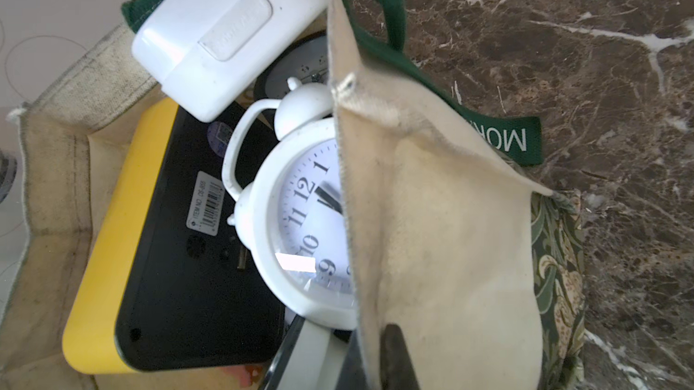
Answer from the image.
Q: How far does the hand need to go straight ahead to be even with the white twin-bell alarm clock?
A: 1.8 in
Q: Tell me the sideways distance I'd have to cover to line up with the white twin-bell alarm clock.
A: left by 1.5 in
Q: Please tell me how far I should go up or down in the tool frame to center on the white twin-bell alarm clock.
A: up by 0.4 in
